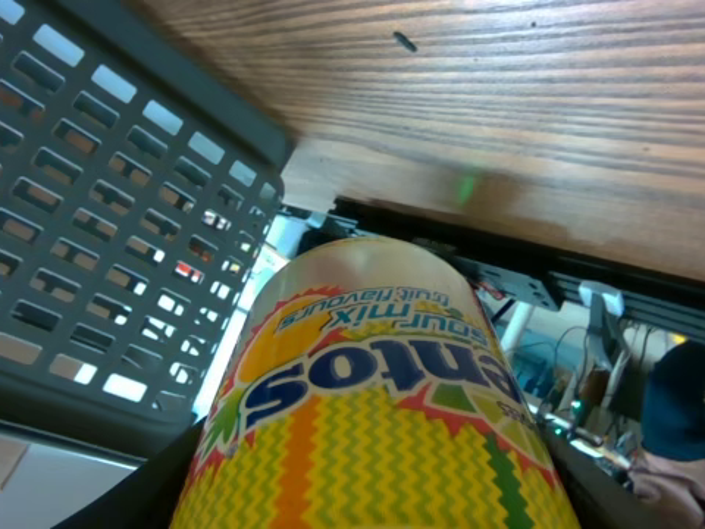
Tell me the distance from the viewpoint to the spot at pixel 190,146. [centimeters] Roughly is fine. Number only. 36
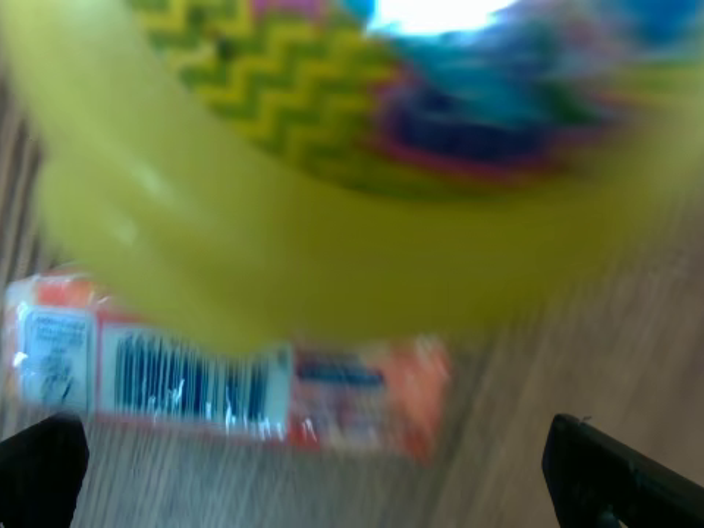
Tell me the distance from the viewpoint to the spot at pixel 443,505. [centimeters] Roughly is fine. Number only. 15
